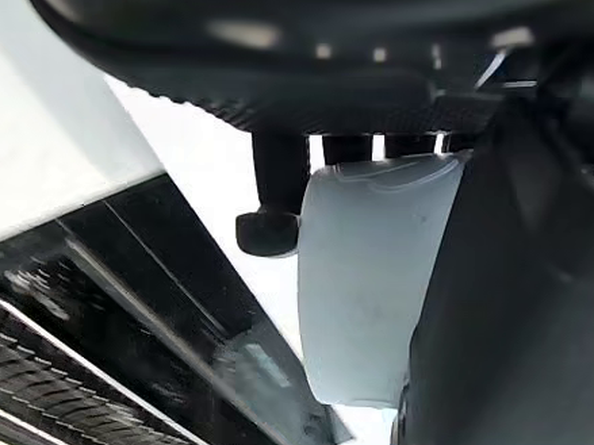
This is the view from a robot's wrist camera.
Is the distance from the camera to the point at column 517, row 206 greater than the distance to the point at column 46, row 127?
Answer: no
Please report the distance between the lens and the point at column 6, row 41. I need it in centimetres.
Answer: approx. 29.2 cm
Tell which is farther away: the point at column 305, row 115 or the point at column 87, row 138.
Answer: the point at column 87, row 138
